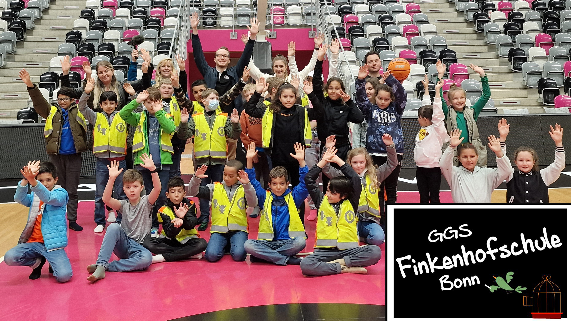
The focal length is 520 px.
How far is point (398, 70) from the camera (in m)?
6.035
